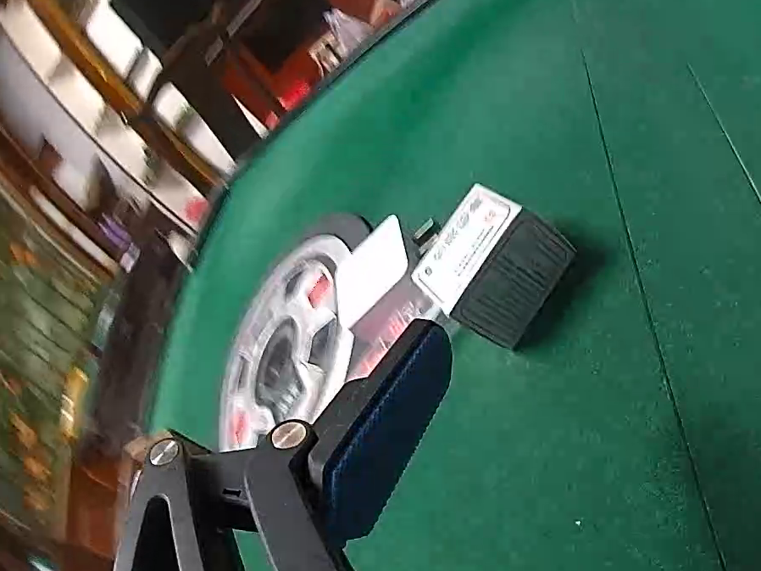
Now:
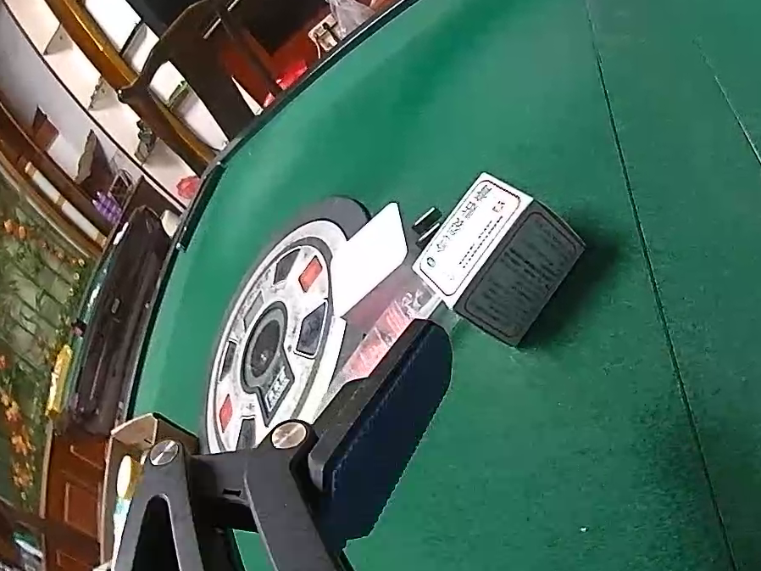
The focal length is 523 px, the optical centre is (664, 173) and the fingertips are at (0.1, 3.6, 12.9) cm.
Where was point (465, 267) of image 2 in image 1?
[460, 275]
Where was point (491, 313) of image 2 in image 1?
[487, 318]
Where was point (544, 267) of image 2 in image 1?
[536, 273]
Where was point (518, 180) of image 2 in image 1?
[509, 190]
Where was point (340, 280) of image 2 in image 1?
[345, 293]
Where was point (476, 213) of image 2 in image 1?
[470, 223]
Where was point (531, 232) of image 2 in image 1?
[522, 240]
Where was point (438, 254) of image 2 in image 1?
[435, 263]
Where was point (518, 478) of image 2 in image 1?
[513, 478]
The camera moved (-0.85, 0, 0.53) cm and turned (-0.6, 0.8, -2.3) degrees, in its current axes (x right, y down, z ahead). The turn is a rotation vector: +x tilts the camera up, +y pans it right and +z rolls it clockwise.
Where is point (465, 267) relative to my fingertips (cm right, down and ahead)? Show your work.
Match in image 1: (460, 275)
Lens distortion: too large to triangulate
Depth by eye ≈ 15.8 cm
Right of the camera ≈ -6.4 cm
Down from the camera ≈ 3.0 cm
Offset = (right, down, depth) − fingertips = (-6.4, 3.0, 15.8) − (0.1, 3.6, 12.9) = (-6.5, -0.6, 2.9) cm
Would the fingertips close on that exact spot? no
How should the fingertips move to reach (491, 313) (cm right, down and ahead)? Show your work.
Match in image 1: (487, 318)
Lens distortion: too large to triangulate
Depth by eye ≈ 16.4 cm
Right of the camera ≈ -5.8 cm
Down from the camera ≈ 4.7 cm
Offset = (right, down, depth) − fingertips = (-5.8, 4.7, 16.4) − (0.1, 3.6, 12.9) = (-5.9, 1.1, 3.5) cm
Would the fingertips close on that exact spot? no
